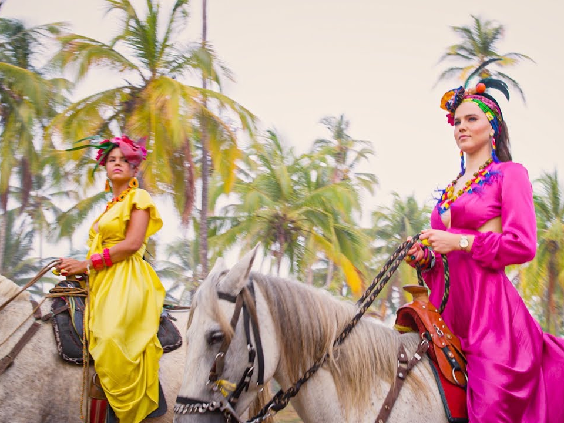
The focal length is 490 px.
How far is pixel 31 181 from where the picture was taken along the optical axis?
24.6m

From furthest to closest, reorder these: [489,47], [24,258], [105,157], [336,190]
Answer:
[24,258] → [489,47] → [336,190] → [105,157]

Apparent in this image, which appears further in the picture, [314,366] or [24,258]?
[24,258]

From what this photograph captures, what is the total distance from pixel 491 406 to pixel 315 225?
18131mm

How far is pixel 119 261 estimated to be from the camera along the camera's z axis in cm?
362

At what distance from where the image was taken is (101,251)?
3.65 metres

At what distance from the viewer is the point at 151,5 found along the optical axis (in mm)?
15657

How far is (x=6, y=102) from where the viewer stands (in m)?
19.3

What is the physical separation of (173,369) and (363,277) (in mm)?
18376

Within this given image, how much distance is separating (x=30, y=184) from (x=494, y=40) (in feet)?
78.8

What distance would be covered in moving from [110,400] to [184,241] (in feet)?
121

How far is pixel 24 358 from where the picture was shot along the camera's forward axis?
11.1 ft

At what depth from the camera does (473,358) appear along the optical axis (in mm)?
2344

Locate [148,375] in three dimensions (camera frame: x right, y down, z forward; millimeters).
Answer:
(-897, 1108, 3396)

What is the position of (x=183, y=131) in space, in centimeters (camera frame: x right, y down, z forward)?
(-272, -221, 1385)

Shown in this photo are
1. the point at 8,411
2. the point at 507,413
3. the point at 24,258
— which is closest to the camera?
the point at 507,413

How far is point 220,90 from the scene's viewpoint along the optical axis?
618 inches

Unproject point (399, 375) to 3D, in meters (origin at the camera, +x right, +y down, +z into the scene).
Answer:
(0.56, 0.77, 2.30)

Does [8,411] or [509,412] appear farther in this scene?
[8,411]

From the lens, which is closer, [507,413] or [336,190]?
[507,413]

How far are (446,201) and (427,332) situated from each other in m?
0.75

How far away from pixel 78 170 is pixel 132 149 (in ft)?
45.5

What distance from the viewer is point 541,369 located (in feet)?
7.44
